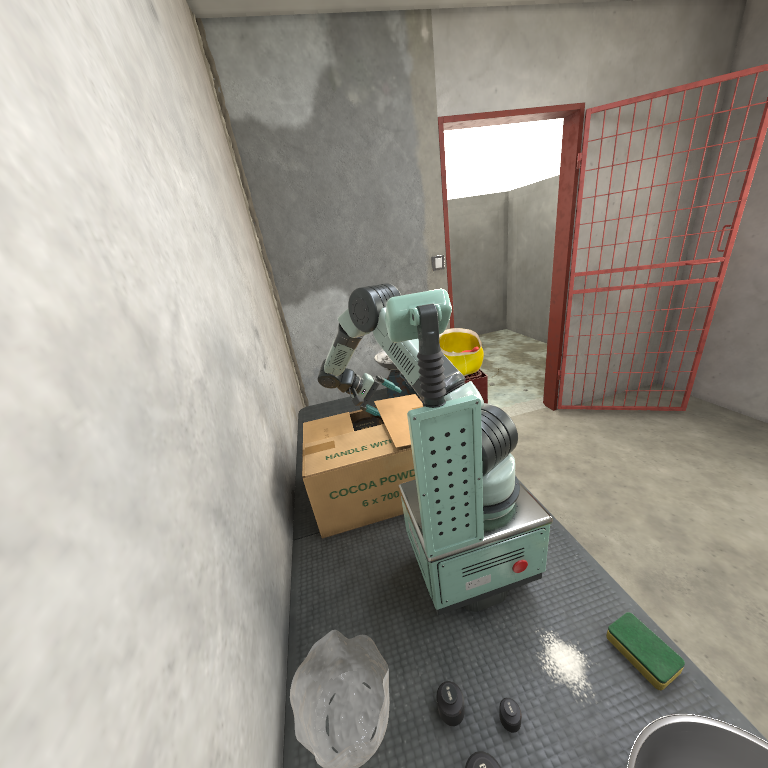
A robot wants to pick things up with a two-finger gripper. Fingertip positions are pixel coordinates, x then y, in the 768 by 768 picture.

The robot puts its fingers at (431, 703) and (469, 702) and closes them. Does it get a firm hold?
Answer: Yes

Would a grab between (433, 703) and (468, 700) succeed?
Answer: Yes

